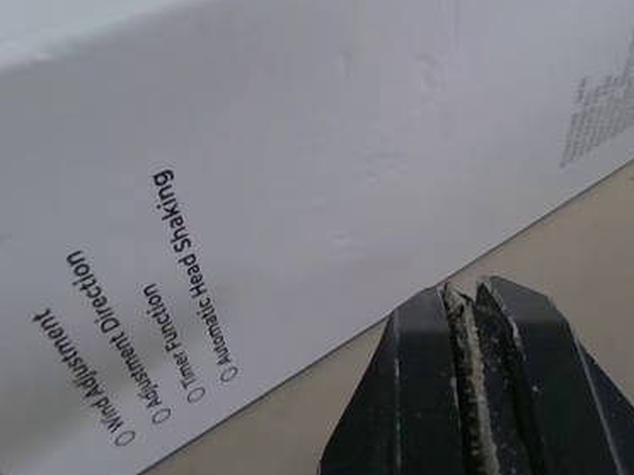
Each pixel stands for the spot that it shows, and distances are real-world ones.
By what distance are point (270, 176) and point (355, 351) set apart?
0.05 meters

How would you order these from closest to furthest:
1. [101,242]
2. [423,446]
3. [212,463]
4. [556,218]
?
[423,446] < [101,242] < [212,463] < [556,218]

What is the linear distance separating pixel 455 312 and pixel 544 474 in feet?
0.09

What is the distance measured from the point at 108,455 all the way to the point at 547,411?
0.267 ft

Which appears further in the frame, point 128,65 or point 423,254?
point 423,254

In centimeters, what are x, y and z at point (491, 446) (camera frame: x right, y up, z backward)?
(1.6, -2.0, -6.2)

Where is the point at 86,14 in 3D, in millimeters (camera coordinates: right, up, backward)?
(-24, 24, -76)

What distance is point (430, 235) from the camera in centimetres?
13.2

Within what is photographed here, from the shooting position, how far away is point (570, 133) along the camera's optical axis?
0.14 metres

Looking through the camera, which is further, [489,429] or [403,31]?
[403,31]

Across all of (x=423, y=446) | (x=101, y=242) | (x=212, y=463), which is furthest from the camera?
(x=212, y=463)

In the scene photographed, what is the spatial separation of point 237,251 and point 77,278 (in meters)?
0.02

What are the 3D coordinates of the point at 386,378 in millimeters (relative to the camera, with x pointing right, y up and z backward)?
(7, -15, -71)

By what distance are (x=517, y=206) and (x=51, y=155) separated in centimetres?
10.0

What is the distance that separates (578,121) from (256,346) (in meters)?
0.08

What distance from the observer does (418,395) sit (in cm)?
6.7

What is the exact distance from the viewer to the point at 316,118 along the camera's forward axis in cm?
9.6

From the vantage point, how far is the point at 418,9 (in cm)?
9.5

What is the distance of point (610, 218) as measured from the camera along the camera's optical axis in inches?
6.13

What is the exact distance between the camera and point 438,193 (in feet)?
0.41

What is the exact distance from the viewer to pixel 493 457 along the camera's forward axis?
2.40 inches

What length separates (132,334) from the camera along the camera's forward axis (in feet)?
0.34
